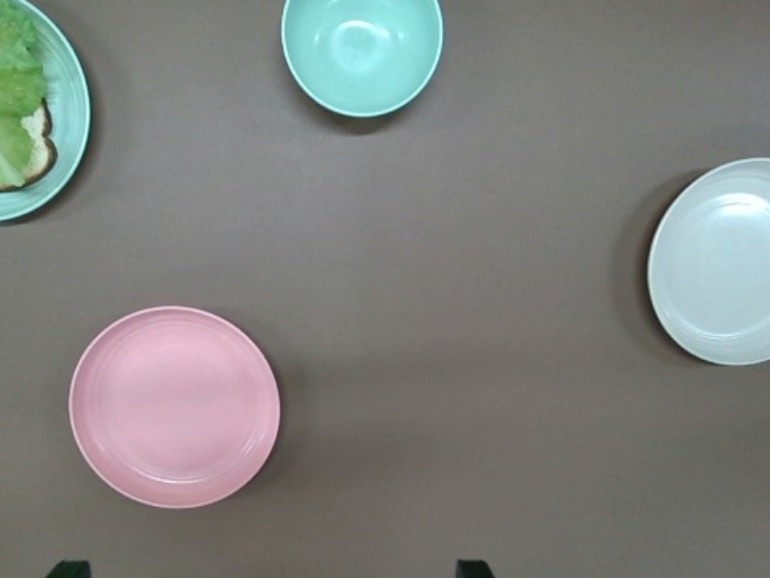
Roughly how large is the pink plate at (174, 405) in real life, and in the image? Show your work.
Actual span: about 19.9 cm
Opposite edges: (69, 407), (280, 407)
Apparent span = 280 - 69 = 211 px
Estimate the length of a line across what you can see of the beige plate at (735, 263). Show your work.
Actual span: about 19.3 cm
Opposite edges: (731, 163), (731, 365)
Apparent span = 365 - 163 = 202 px
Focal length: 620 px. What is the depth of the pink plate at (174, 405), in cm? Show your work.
Distance from the camera = focal length * actual span / apparent span = 620 * 19.9 / 211 = 58.5 cm
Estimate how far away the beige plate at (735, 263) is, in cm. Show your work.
Distance from the camera = focal length * actual span / apparent span = 620 * 19.3 / 202 = 59.2 cm
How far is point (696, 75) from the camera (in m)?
0.58
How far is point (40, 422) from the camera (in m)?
0.60
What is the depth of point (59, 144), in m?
0.56
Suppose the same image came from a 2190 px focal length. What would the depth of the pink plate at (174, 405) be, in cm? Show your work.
Distance from the camera = focal length * actual span / apparent span = 2190 * 19.9 / 211 = 206.5 cm
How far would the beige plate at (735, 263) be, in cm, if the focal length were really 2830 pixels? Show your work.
Distance from the camera = focal length * actual span / apparent span = 2830 * 19.3 / 202 = 270.4 cm
